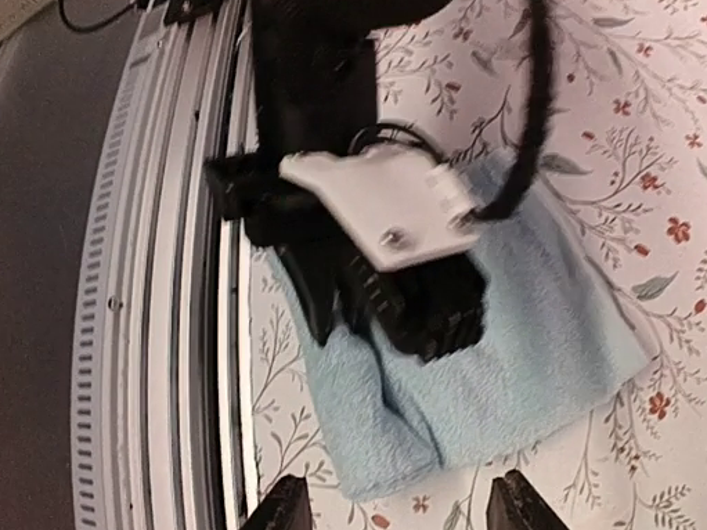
Input: How far is the blue towel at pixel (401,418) from me, looking through this camera? Answer in a sentence.
Output: Relative to the camera, the blue towel sits at a depth of 9.3 inches.
